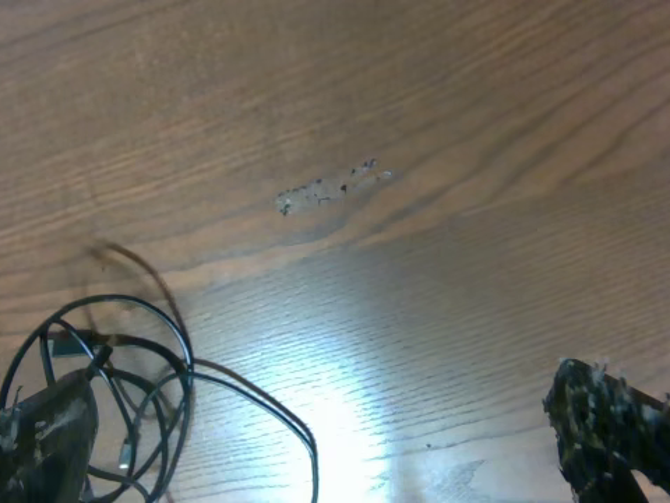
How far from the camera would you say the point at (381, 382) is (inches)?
Depth: 13.2 in.
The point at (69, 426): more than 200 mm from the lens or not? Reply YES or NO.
NO
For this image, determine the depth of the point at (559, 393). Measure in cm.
It's roughly 9.6 cm from the lens.
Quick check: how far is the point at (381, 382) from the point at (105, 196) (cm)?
Looks like 24.4 cm.
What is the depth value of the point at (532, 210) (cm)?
Around 31.2 cm.
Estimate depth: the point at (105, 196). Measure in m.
I'd estimate 0.321 m.
